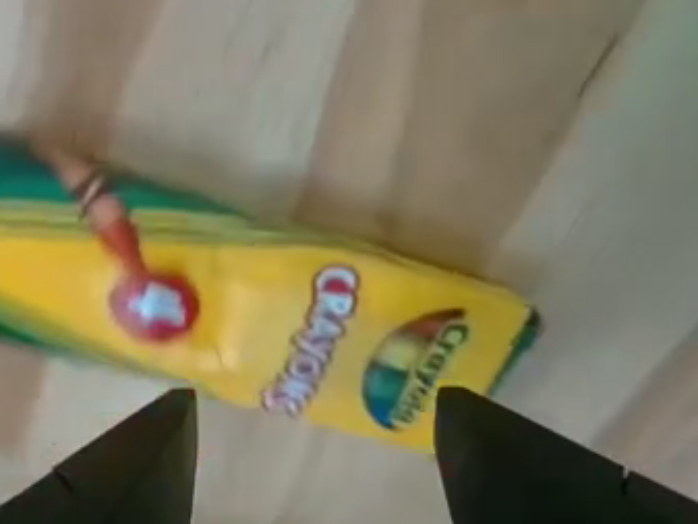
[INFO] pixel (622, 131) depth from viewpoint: 11.6 cm
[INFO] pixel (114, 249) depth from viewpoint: 10.3 cm
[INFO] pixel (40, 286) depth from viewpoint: 10.4 cm
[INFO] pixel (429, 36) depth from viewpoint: 10.6 cm
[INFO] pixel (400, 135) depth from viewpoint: 11.4 cm
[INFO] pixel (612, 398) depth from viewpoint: 14.6 cm
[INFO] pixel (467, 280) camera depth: 11.8 cm
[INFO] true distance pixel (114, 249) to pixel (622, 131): 8.4 cm
